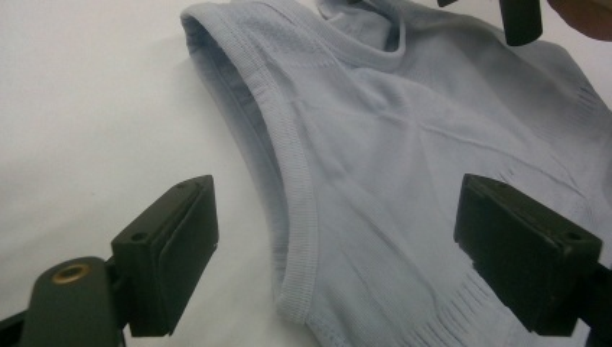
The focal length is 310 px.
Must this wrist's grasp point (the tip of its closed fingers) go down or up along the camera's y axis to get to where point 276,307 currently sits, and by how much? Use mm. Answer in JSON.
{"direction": "down", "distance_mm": 55}

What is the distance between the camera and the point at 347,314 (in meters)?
0.143

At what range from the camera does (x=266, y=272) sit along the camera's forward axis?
158 mm

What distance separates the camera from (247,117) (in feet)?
0.662

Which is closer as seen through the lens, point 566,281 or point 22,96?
point 566,281

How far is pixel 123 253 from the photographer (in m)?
0.063

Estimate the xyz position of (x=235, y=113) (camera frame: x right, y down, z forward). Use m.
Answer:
(-0.046, -0.039, 0.203)

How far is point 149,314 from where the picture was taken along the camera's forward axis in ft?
0.216

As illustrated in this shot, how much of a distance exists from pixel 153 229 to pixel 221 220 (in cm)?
10.1

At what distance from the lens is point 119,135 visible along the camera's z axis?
0.180 meters

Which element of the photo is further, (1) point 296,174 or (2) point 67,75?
(2) point 67,75

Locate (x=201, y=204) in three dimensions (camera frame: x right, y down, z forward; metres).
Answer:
(-0.029, 0.009, 0.087)

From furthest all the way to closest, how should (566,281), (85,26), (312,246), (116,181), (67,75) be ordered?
(85,26), (67,75), (116,181), (312,246), (566,281)

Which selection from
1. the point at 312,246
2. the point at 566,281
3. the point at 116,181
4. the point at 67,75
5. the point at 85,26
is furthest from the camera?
the point at 85,26

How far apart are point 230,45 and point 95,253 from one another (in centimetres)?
12.3

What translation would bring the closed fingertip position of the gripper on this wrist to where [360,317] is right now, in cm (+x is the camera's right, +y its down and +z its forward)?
(1.5, 5.9, 3.2)

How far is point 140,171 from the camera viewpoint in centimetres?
17.2

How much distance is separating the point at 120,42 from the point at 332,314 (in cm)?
22.2

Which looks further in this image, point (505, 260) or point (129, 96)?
point (129, 96)

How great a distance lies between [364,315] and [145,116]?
0.167m

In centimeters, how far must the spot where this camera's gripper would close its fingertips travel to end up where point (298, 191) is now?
2.8

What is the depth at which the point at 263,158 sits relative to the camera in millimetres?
191

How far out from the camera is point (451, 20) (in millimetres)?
268

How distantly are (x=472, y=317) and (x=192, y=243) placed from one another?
0.152m

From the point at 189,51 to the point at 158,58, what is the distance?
0.023m

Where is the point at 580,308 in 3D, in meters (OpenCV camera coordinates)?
(0.055, 0.027, 0.063)

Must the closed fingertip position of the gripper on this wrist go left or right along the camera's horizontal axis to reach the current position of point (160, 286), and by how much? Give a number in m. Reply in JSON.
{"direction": "left", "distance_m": 0.040}
